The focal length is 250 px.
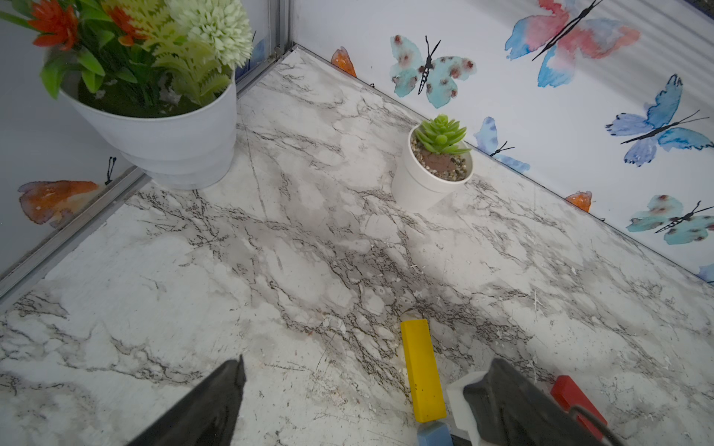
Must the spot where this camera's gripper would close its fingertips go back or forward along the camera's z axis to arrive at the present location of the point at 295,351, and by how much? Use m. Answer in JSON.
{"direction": "forward", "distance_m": 0.160}

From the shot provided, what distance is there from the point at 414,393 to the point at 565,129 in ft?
1.556

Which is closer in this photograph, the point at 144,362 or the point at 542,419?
the point at 542,419

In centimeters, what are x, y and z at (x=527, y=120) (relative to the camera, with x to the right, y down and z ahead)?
(29.8, -17.9, 44.5)

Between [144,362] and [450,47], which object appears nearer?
[144,362]

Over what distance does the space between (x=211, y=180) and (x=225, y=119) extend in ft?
0.278

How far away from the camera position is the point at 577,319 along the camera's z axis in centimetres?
37.1

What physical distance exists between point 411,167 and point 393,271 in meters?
0.125

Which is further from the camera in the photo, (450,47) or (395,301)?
(450,47)

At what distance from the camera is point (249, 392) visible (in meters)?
0.232

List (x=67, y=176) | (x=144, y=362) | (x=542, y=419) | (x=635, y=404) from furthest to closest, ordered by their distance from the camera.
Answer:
(x=635, y=404), (x=67, y=176), (x=144, y=362), (x=542, y=419)

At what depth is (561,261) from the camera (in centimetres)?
41.6

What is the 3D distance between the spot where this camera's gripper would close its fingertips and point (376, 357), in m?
0.197

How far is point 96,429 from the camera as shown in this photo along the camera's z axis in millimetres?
196

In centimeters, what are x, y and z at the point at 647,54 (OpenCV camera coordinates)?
(38.7, -22.0, 33.6)

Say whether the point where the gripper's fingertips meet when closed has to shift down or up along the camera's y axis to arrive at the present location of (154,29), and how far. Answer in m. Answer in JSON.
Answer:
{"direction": "up", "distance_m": 0.152}

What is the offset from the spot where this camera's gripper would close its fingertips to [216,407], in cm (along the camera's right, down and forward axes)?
(-4.5, 0.2, -1.8)

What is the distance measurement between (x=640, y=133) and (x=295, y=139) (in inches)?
21.59

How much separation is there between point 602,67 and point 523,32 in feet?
0.402

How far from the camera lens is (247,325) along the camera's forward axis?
0.253 metres

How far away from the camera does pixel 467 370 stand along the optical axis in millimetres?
294

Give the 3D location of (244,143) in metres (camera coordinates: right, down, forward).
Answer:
(-0.157, -0.106, 0.339)

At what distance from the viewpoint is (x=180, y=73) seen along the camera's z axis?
0.644 feet

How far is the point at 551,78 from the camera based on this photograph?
1.285ft

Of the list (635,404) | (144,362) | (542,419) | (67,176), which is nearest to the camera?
(542,419)

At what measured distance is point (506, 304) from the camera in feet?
1.141

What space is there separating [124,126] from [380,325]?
28.7 cm
